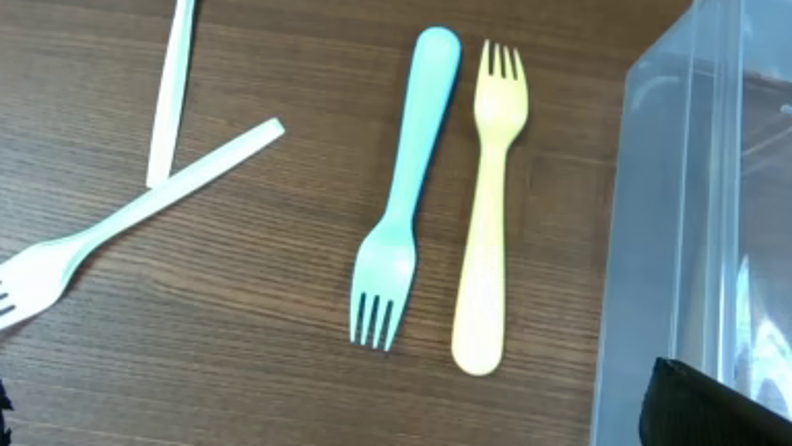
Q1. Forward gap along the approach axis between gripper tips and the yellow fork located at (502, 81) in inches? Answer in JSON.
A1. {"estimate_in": 9.3}

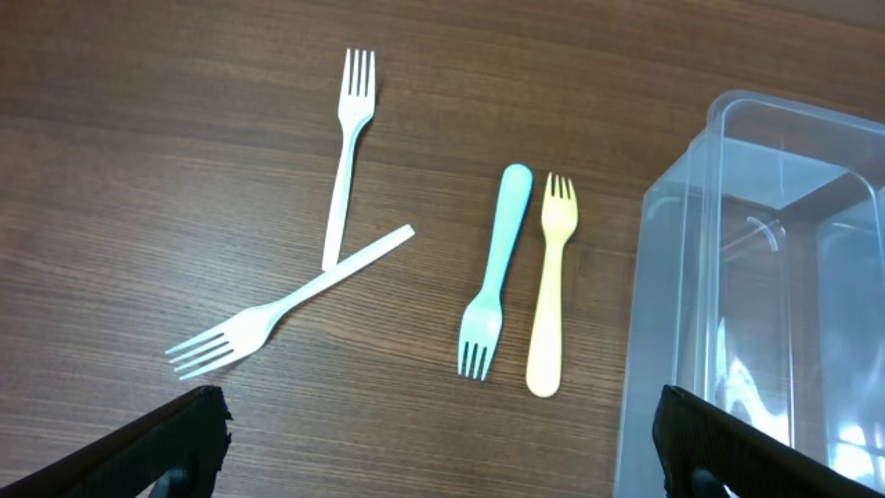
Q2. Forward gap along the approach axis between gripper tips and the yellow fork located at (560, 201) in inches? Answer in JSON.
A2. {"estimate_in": 9.3}

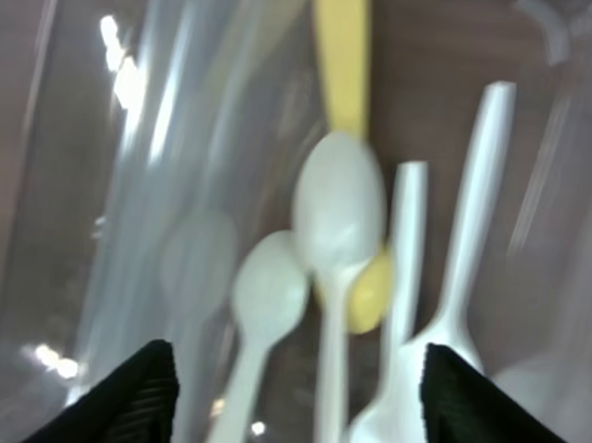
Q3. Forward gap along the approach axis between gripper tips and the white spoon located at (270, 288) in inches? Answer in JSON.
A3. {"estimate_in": 4.4}

